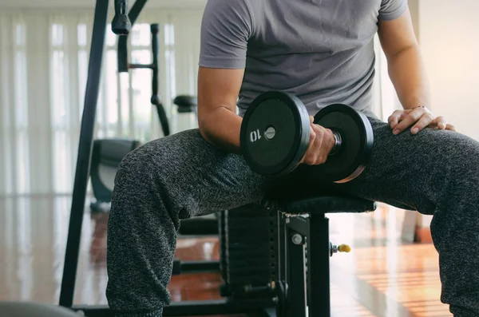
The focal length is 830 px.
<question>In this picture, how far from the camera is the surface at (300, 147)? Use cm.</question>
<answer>Its depth is about 159.2 centimeters.</answer>
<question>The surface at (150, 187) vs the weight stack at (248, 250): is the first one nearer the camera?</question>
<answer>yes</answer>
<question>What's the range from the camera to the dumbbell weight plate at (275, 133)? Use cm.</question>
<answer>Maybe 165.0 centimeters.</answer>
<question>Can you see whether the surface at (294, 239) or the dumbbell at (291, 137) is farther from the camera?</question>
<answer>The surface at (294, 239) lies farther out.</answer>
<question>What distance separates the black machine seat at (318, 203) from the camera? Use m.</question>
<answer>It's about 1.777 meters away.</answer>
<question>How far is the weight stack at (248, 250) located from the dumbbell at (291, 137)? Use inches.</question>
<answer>46.1 inches</answer>
